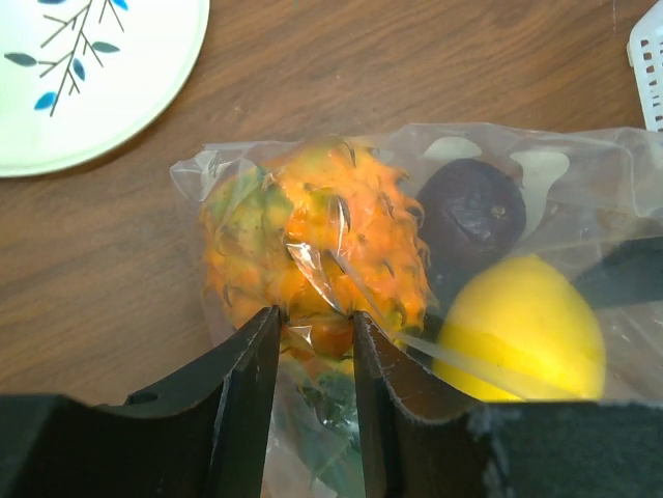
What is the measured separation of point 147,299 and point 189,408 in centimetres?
18.1

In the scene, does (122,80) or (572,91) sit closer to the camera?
(122,80)

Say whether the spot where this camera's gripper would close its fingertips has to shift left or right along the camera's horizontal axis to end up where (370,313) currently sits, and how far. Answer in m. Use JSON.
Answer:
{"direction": "right", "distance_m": 0.020}

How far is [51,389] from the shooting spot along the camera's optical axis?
211mm

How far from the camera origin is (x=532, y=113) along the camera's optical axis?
0.280m

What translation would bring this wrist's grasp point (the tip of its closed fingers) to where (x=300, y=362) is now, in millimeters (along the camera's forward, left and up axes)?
(11, 7, -19)

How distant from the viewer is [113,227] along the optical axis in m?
0.219

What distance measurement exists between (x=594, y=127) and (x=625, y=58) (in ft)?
0.199

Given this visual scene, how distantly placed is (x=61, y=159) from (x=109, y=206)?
0.103 ft

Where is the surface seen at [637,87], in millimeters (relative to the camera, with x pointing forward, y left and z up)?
(301, -226, 124)

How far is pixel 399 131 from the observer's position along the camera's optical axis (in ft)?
0.843

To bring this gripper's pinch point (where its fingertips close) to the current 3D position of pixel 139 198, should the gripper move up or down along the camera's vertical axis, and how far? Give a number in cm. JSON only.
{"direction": "up", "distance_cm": 5.4}

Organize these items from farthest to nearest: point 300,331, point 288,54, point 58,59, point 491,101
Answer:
point 491,101
point 288,54
point 58,59
point 300,331

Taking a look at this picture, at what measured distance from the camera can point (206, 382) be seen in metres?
0.082

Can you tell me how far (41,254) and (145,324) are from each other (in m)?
0.064

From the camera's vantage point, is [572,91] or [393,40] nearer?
[393,40]

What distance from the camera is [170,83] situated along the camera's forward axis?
21.7 cm

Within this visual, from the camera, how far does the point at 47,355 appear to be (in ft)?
0.691

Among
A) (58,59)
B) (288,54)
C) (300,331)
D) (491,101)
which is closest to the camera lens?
(300,331)

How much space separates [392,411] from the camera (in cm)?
6.3

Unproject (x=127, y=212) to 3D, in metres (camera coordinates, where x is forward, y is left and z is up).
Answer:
(0.220, 0.116, 0.022)

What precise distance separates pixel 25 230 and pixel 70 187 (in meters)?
0.032

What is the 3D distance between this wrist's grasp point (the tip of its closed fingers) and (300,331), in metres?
0.008

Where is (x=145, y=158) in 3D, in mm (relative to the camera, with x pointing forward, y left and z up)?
(223, 107, 52)

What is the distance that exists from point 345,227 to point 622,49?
0.291m

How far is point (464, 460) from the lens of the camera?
0.035m

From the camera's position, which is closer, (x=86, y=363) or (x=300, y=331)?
(x=300, y=331)
